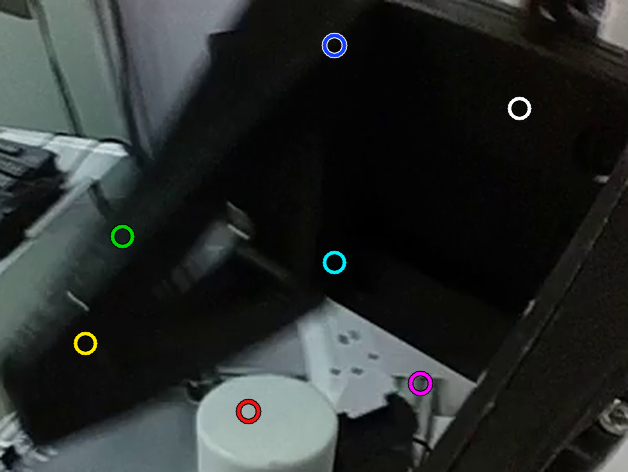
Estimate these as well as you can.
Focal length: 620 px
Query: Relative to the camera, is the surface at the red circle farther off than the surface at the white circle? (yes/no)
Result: no
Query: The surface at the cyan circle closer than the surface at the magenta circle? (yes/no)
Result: yes
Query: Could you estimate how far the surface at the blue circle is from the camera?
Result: 9 centimetres
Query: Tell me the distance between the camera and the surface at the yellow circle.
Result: 7 centimetres
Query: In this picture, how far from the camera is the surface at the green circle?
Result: 7 centimetres
